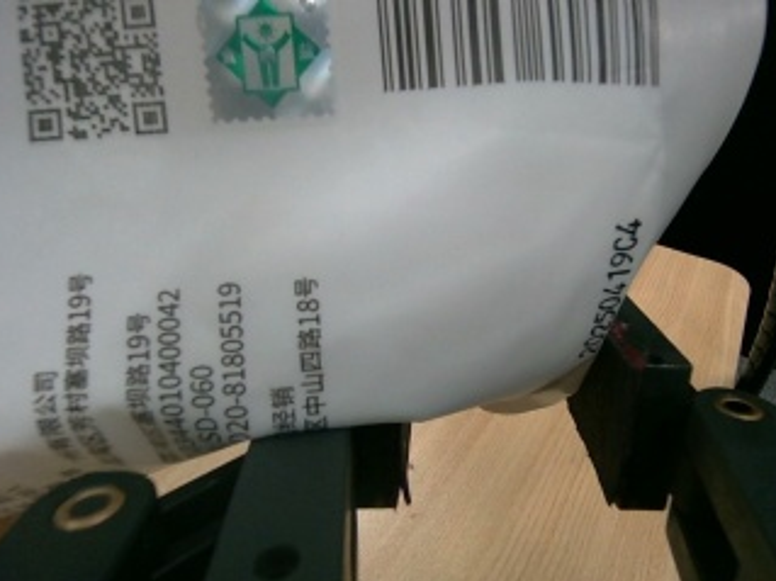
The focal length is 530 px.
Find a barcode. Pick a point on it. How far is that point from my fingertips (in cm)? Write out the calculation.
Where the fingertips would meet: pixel (483, 327), depth ≈ 11.4 cm
Barcode: pixel (91, 61), depth ≈ 5.7 cm
Forward = object depth − fingertip depth = 5.7 − 11.4 = -5.7 cm
Right of the fingertips ≈ -4.7 cm
Down from the fingertips ≈ -3.3 cm
Straight-line distance = √(forward² + right² + down²) = √((-5.7)² + (-4.7)² + (-3.3)²) = 8.1 cm
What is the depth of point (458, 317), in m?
0.061
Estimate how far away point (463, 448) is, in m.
0.218
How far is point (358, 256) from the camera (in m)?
0.058
